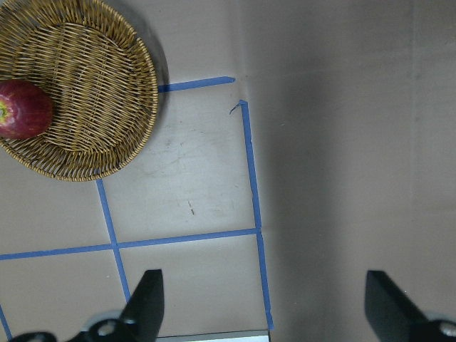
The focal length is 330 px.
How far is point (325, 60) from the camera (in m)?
0.455
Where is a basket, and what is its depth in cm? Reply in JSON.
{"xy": [75, 48], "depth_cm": 45.2}
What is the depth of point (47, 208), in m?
0.522
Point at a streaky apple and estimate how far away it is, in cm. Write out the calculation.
Location: (26, 106)
Edges: (26, 80), (26, 138)
Apparent size = 138 - 80 = 58 px
Real size ≈ 7.5 cm
Distance from the camera = focal length × real size / apparent size = 330 × 7.5 / 58 = 42.7 cm
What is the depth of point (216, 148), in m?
0.491
